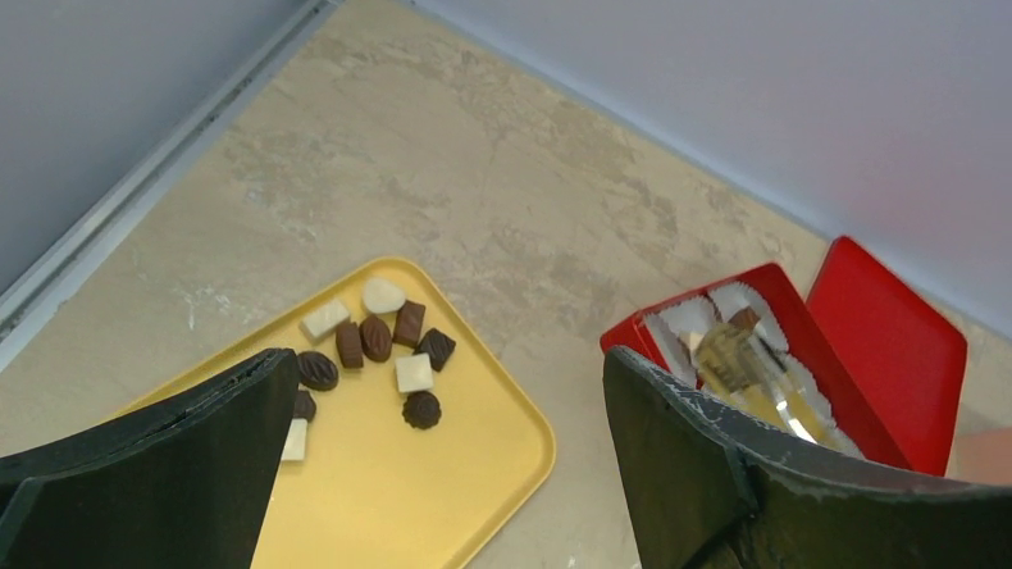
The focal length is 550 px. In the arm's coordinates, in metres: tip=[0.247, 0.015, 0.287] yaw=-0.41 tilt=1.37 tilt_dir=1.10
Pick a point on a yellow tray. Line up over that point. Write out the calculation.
Yellow tray: pixel (399, 497)
Going straight down, the gripper lands at: (337, 498)
Gap right in the image ≈ 0.043 m
Gap up in the image ≈ 0.002 m
Image right, in the arm's axes = (cos(yaw), sin(yaw)) = (cos(-0.41), sin(-0.41)) = (0.917, -0.399)
Image up, in the arm's axes = (-sin(yaw), cos(yaw)) = (0.399, 0.917)
Move = gap right × image right + gap up × image up = 0.043 × (0.917, -0.399) + 0.002 × (0.399, 0.917) = (0.040, -0.015) m
New position = tip + move = (0.247, 0.015) + (0.040, -0.015) = (0.287, 0.000) m
Distance to move = √(0.040² + (-0.015)²) = 0.043 m
Lined up before moving (within 0.02 m)? 0.043 ≥ 0.02, so no
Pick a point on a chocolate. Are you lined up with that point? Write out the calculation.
Chocolate: pixel (375, 338)
Going straight down, the gripper lands at: (337, 498)
Gap right in the image ≈ 0.014 m
Gap up in the image ≈ 0.112 m
Image right, in the arm's axes = (cos(yaw), sin(yaw)) = (cos(-0.41), sin(-0.41)) = (0.917, -0.399)
Image up, in the arm's axes = (-sin(yaw), cos(yaw)) = (0.399, 0.917)
Move = gap right × image right + gap up × image up = 0.014 × (0.917, -0.399) + 0.112 × (0.399, 0.917) = (0.058, 0.097) m
New position = tip + move = (0.247, 0.015) + (0.058, 0.097) = (0.305, 0.112) m
Distance to move = √(0.058² + 0.097²) = 0.113 m
Lined up (within 0.02 m)? 0.113 ≥ 0.02, so no
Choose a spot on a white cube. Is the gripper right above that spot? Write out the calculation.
White cube: pixel (414, 364)
Going straight down, the gripper lands at: (337, 498)
Gap right in the image ≈ 0.044 m
Gap up in the image ≈ 0.094 m
Image right, in the arm's axes = (cos(yaw), sin(yaw)) = (cos(-0.41), sin(-0.41)) = (0.917, -0.399)
Image up, in the arm's axes = (-sin(yaw), cos(yaw)) = (0.399, 0.917)
Move = gap right × image right + gap up × image up = 0.044 × (0.917, -0.399) + 0.094 × (0.399, 0.917) = (0.078, 0.069) m
New position = tip + move = (0.247, 0.015) + (0.078, 0.069) = (0.325, 0.084) m
Distance to move = √(0.078² + 0.069²) = 0.104 m
Lined up (within 0.02 m)? 0.104 ≥ 0.02, so no
